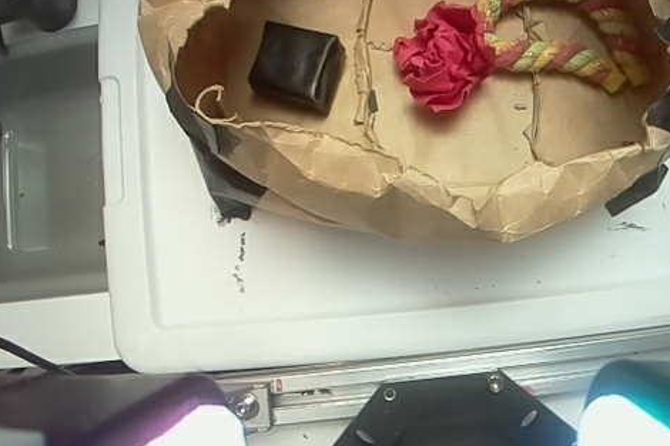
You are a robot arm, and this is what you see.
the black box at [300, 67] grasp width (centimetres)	5.0
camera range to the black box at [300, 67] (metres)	0.267
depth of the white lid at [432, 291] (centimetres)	28.1
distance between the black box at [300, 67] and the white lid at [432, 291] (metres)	0.151
